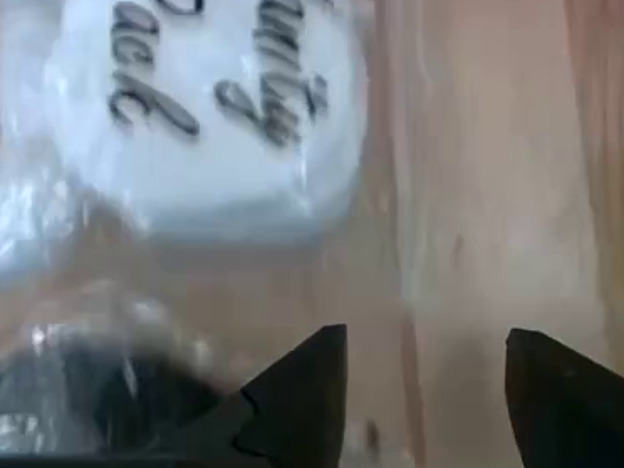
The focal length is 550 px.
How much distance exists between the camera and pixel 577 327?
11.6 centimetres

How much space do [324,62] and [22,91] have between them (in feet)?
0.200

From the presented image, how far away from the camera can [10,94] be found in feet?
0.393

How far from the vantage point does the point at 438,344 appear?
0.119m

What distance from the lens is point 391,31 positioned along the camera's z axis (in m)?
0.131

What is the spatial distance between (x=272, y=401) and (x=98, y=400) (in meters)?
0.069

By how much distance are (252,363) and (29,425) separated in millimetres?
51

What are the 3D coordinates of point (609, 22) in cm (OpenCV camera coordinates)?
(7.2, -5.1, 12.6)

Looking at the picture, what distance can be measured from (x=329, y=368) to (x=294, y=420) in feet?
0.062

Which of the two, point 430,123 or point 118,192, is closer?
point 118,192

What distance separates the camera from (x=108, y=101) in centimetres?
10.6

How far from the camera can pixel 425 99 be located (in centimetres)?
12.8

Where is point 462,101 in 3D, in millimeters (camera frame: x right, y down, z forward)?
(36, -31, 127)

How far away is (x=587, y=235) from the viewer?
11.9 centimetres

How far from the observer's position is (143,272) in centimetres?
12.9

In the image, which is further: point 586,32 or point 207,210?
point 586,32

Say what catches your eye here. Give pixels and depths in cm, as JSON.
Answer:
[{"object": "black-disc packet", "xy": [57, 401], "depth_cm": 12.6}]
